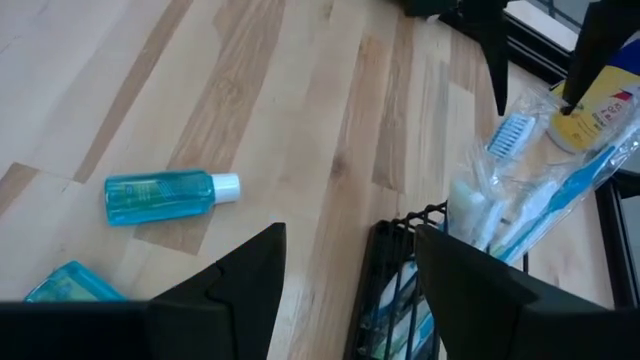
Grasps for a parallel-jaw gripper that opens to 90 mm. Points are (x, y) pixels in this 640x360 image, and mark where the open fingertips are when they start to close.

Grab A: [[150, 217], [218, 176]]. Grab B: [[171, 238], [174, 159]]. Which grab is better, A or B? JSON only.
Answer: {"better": "B", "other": "too_narrow"}

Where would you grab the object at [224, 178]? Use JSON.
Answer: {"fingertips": [[173, 162], [181, 233]]}

